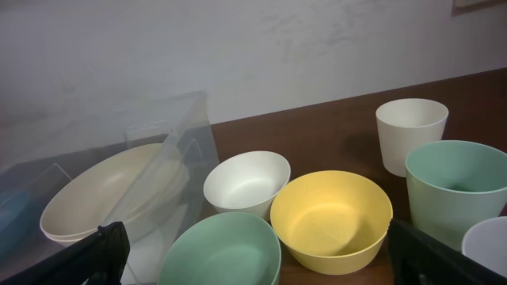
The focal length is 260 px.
1. What left-right and up-down translation of the end effector aligns it with the green bowl near 224,253, leaving depth alone in centimeters?
left: 3.2cm, down: 17.0cm
2. lateral offset of the yellow bowl near 331,208 from the gripper fingers in centimeters?
right: 9.8cm
3. How far sideways must you move the gripper to be aligned with the white bowl near 243,184 in centimeters?
left: 1.4cm
4. On which side, left or right, of the fingers is the container near 456,169?
right
5. The green bowl near 224,253 — how far ahead of the fingertips along the approach axis in centimeters?
14.4cm
6. From the camera, how far is the yellow bowl near 331,208 in centimeters?
31.7cm
